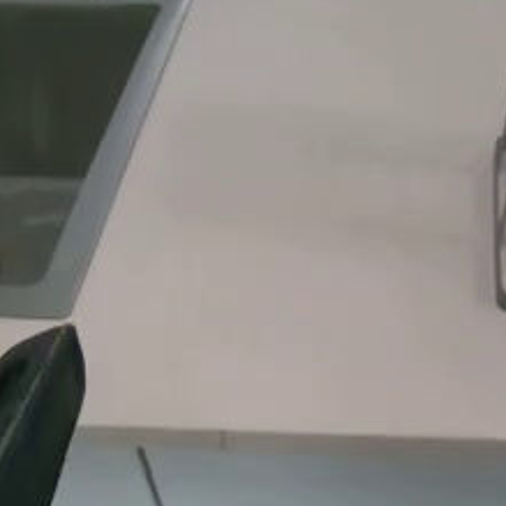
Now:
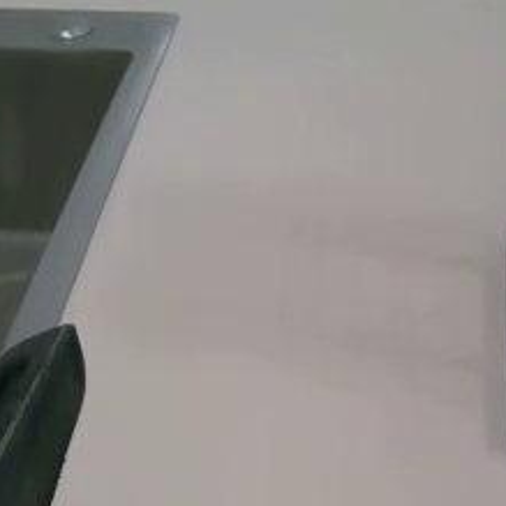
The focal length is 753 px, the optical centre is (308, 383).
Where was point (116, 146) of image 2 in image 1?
[149, 80]
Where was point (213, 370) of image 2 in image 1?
[240, 247]
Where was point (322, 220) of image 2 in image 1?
[331, 134]
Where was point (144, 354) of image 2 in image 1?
[181, 236]
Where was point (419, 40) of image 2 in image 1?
out of view
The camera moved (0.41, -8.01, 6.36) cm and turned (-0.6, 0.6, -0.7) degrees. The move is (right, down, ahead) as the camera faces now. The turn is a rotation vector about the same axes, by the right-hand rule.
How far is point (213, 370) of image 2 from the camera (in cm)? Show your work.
Match in image 1: (240, 247)
Lens distortion: small
Without the rotation = (240, 247) rotated by (0.6, -0.6, 0.7) degrees = (234, 238)
Shift in y = 238 - 370 = -132 px
Pixels from centre = 238 - 383 = -145 px
Depth = (focal length * move down - pixels from centre * move ahead) / shift = (753 * (-8.01) - (-145) * 6.36) / (-132) = (-6031.53 - (-922.2)) / (-132) = -5109.33 / (-132) = 38.7 cm
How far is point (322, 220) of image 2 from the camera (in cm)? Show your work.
Match in image 1: (331, 134)
Lens distortion: small
Without the rotation = (331, 134) rotated by (0.6, -0.6, 0.7) degrees = (326, 126)
Shift in y = 126 - 220 = -94 px
Pixels from centre = 126 - 383 = -257 px
Depth = (focal length * move down - pixels from centre * move ahead) / shift = (753 * (-8.01) - (-257) * 6.36) / (-94) = (-6031.53 - (-1634.52)) / (-94) = -4397.01 / (-94) = 46.8 cm
